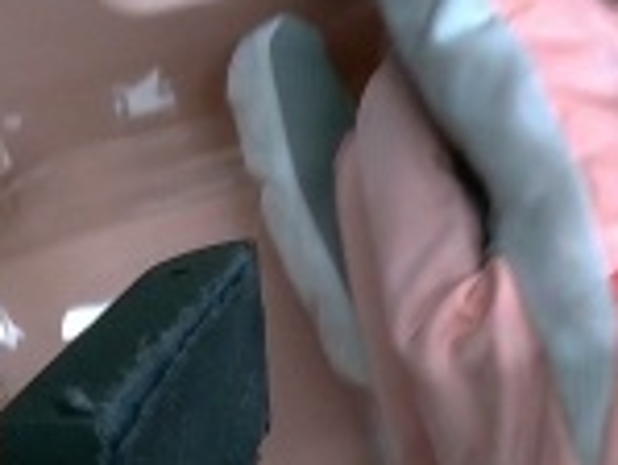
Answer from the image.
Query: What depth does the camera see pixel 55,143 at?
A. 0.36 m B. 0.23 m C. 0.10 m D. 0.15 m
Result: B
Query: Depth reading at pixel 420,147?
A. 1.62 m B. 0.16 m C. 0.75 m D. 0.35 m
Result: B
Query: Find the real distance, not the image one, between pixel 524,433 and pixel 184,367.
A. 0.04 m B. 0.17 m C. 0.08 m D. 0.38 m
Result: C
